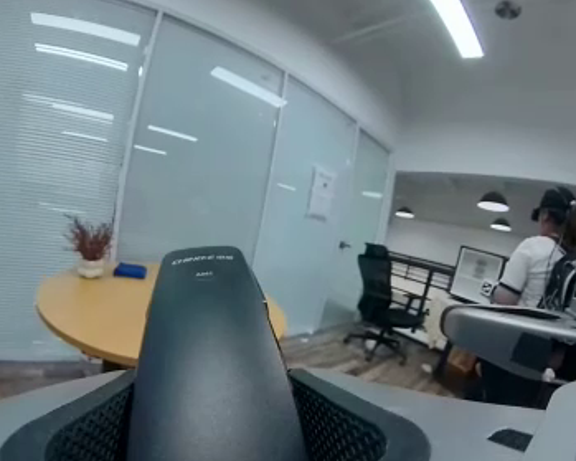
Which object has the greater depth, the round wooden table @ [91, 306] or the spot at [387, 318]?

The spot at [387, 318].

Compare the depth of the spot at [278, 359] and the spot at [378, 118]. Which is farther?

The spot at [378, 118].

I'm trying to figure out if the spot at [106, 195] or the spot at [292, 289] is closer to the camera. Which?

The spot at [106, 195].

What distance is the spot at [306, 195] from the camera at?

Around 2.26 m.

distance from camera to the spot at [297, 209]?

Around 2.21 m.

